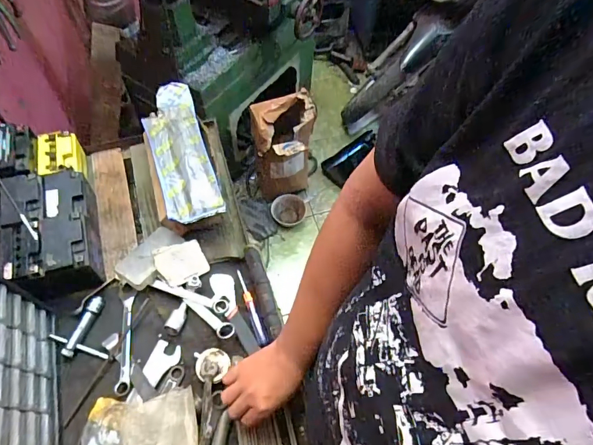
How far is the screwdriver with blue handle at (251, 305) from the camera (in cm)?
73.0
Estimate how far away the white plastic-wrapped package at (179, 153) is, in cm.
83.2
